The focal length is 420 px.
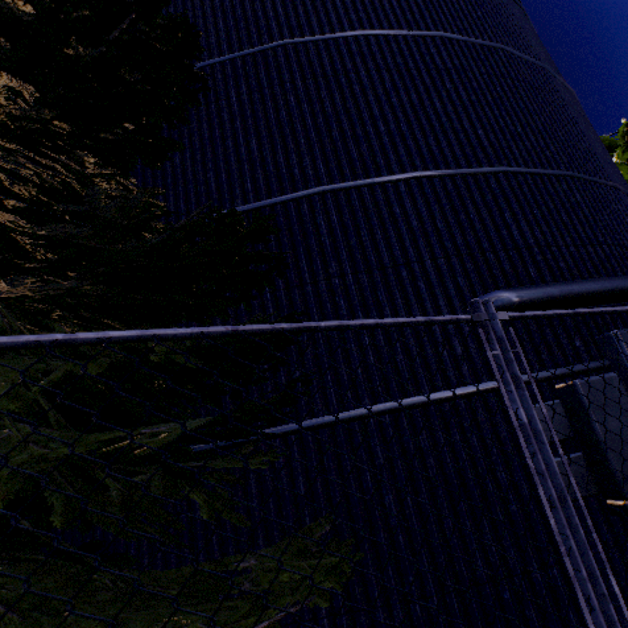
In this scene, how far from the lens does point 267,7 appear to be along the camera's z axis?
23.5 feet

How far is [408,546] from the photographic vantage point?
4.68 m

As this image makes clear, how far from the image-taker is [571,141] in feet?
25.2

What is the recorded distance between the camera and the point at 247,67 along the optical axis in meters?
6.81

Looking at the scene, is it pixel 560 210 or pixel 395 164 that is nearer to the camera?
pixel 395 164

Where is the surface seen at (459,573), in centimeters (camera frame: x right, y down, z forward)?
(147, 259, 462)

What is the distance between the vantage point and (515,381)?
205cm

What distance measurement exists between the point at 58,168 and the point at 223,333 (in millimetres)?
1961

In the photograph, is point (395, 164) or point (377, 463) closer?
point (377, 463)

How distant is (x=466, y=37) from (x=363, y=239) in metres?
5.07

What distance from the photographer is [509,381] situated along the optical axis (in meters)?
2.00

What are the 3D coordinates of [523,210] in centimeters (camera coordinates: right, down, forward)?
(311, -157, 625)

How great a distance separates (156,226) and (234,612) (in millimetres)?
2450

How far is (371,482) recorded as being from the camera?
4875mm

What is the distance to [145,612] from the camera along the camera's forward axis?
6.60 ft

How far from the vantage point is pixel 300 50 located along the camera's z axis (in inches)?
269

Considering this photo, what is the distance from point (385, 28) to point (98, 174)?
687cm

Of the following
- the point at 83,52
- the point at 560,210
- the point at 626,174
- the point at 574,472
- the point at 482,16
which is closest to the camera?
the point at 83,52

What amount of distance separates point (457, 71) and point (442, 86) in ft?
1.78

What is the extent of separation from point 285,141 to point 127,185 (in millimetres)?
4143

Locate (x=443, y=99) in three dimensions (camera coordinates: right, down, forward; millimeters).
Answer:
(2168, -3604, 6783)

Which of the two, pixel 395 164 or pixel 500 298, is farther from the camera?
pixel 395 164

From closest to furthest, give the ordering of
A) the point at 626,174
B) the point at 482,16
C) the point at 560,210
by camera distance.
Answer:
the point at 560,210 → the point at 482,16 → the point at 626,174
